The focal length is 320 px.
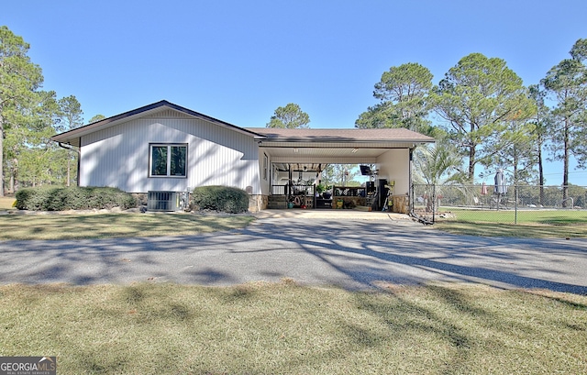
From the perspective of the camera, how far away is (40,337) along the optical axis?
7.25 ft

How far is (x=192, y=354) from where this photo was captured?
204 cm

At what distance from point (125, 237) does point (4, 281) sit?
10.7ft

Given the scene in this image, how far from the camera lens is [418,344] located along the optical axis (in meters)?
2.18

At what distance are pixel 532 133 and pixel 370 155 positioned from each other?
56.9 ft

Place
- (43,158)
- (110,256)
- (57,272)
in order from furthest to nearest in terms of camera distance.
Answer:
(43,158) > (110,256) > (57,272)

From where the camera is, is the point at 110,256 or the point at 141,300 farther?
the point at 110,256

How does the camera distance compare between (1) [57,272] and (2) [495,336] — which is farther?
(1) [57,272]

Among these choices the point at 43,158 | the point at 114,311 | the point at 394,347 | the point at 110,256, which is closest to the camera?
the point at 394,347

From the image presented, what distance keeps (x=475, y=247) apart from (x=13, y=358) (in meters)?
6.79

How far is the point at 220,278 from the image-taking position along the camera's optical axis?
3744mm

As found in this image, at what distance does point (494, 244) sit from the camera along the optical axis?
6.65 m

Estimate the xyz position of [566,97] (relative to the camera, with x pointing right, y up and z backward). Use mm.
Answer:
(23049, 7593, -27266)

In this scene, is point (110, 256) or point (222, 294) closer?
point (222, 294)

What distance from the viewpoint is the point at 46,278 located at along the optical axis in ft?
12.0

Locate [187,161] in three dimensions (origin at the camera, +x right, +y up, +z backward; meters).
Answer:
(-4.57, 1.11, -13.91)

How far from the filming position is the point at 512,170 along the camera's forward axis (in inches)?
1235

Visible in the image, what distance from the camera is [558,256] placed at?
5363mm

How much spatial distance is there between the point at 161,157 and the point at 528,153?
104 feet

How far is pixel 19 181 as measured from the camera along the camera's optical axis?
32.7m

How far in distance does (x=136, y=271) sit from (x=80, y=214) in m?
9.63

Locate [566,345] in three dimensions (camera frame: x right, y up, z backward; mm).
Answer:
(1836, -1061, -2172)

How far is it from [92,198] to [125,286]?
35.0 feet
